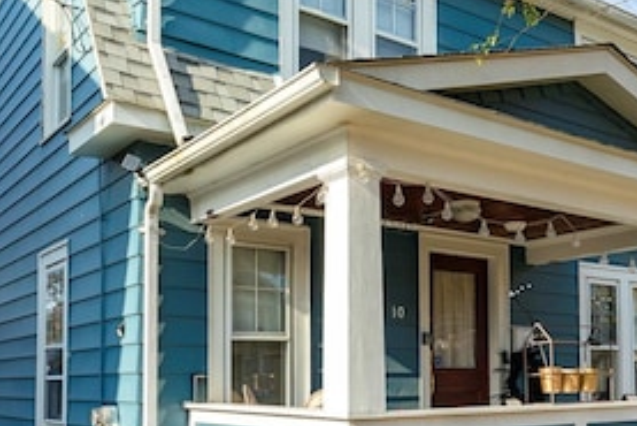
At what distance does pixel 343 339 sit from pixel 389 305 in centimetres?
283

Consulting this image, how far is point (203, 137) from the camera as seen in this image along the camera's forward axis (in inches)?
216

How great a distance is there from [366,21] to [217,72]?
5.85ft

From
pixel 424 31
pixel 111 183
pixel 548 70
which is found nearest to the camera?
pixel 548 70

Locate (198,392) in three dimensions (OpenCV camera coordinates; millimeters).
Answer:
(-889, 1359, 6209)

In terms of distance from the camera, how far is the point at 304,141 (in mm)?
5085

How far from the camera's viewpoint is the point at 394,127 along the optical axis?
4862mm

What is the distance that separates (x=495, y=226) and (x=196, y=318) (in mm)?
3314

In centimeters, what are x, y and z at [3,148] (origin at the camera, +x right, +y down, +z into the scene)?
(-363, -72, 1010)

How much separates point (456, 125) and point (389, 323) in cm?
284

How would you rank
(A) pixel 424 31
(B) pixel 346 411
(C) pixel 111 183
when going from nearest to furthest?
(B) pixel 346 411
(C) pixel 111 183
(A) pixel 424 31

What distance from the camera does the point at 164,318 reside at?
20.2 ft

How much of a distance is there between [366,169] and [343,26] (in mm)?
3387

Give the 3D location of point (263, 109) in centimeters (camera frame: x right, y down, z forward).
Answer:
(-30, -59, 487)

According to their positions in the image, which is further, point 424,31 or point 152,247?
point 424,31

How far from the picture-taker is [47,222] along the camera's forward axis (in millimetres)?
8420

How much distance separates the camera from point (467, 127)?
16.4ft

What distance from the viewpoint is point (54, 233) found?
26.9 ft

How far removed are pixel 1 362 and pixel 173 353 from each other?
4.46m

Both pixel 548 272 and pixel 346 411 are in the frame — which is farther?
pixel 548 272

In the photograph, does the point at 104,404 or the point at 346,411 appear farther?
the point at 104,404

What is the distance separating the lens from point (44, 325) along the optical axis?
825 centimetres

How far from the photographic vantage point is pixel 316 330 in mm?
6926
